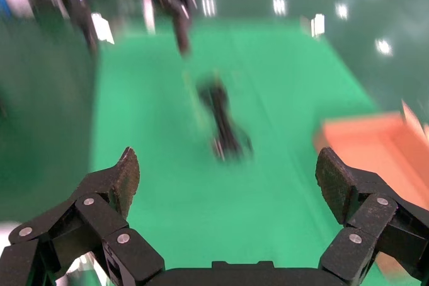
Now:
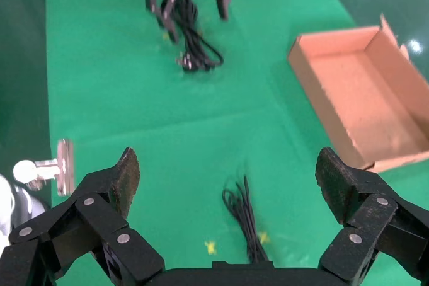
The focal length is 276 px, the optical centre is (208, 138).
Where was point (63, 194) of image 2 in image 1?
hidden
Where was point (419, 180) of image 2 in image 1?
out of view
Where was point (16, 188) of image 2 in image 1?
hidden
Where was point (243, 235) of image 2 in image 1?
out of view
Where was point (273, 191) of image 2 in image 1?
hidden
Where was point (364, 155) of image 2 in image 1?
hidden
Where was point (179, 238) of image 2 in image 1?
out of view
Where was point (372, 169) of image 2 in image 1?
hidden
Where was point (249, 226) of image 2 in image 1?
out of view
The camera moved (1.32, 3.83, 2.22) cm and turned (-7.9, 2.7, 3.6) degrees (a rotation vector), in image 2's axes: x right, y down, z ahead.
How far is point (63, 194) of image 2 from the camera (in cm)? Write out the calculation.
Same point in image 1: hidden, so can't triangulate
Depth by eye: about 32.7 cm
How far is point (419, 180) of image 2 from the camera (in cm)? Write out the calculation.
Same point in image 1: out of view, so can't triangulate
Depth by eye: about 41.5 cm
